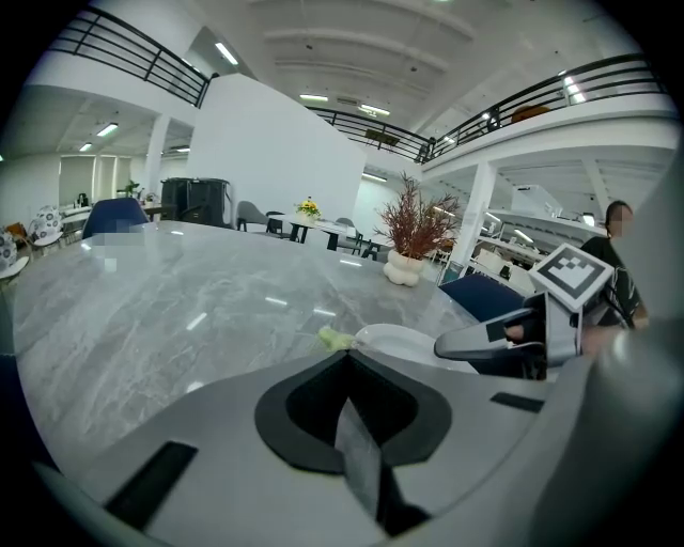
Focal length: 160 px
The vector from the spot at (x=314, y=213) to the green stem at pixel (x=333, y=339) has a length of 1.27 m.
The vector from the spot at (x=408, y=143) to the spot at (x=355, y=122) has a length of 1.76 m.
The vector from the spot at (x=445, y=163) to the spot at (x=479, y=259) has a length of 2.47 m.
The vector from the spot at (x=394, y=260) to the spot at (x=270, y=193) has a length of 3.20 m.
